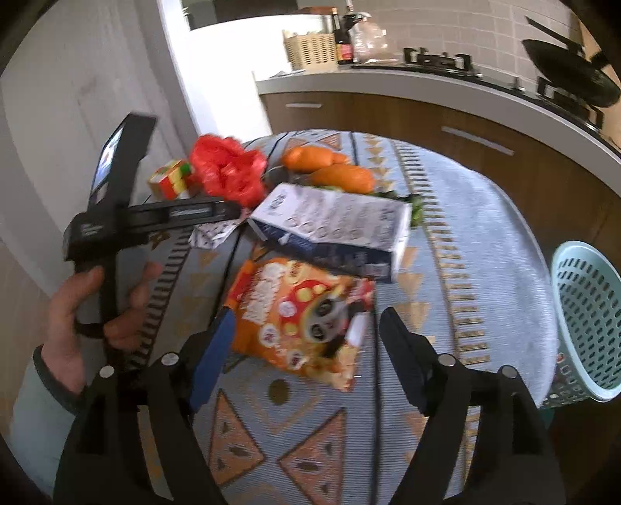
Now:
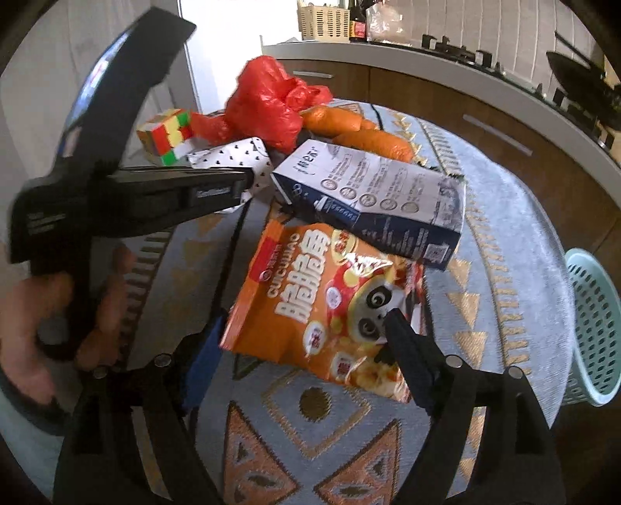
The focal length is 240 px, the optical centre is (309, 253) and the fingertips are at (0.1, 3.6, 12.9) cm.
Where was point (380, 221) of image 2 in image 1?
[330, 248]
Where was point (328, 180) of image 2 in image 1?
[292, 218]
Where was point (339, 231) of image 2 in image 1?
[293, 261]
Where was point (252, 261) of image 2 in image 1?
[232, 287]
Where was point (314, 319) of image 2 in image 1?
[269, 322]
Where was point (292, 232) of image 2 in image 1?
[257, 267]
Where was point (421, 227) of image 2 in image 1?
[359, 251]
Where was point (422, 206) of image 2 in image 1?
[364, 232]
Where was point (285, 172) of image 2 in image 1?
[258, 215]
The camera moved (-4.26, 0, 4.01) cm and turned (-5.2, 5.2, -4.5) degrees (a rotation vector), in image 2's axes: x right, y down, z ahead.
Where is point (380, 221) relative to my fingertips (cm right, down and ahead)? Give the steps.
In image 1: (330, 248)
Lens distortion: small
With the camera's turn undone = (330, 248) rotated by (5.2, -5.2, 4.5) degrees = (309, 227)
Disparity in x = 309 − 380 = -71 px
Pixels from centre = 309 − 309 = 0 px
Depth = (focal length × move right − pixels from centre × move ahead) ÷ disparity = (240 × (-4.26) − 0 × 4.01) ÷ (-71) = (-1022.4 − 0) ÷ (-71) = -1022.4 ÷ (-71) = 14.4 cm
Right of the camera ≈ 4.5 cm
Down from the camera ≈ -2.0 cm
Offset = (right, down, depth) − fingertips = (4.5, -2.0, 14.4) − (0.1, 3.6, 12.9) = (4.4, -5.6, 1.5) cm
Between the fingers? no
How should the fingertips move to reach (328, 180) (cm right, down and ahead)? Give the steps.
In image 1: (292, 218)
Lens distortion: small
With the camera's turn undone = (292, 218) rotated by (5.2, -5.2, 4.5) degrees = (273, 193)
Disparity in x = 273 − 328 = -55 px
Pixels from centre = 273 − 309 = -36 px
Depth = (focal length × move right − pixels from centre × move ahead) ÷ disparity = (240 × (-4.26) − (-36) × 4.01) ÷ (-55) = (-1022.4 − (-144.36)) ÷ (-55) = -878.04 ÷ (-55) = 16.0 cm
Right of the camera ≈ 1.3 cm
Down from the camera ≈ -5.0 cm
Offset = (right, down, depth) − fingertips = (1.3, -5.0, 16.0) − (0.1, 3.6, 12.9) = (1.2, -8.6, 3.1) cm
Between the fingers? no
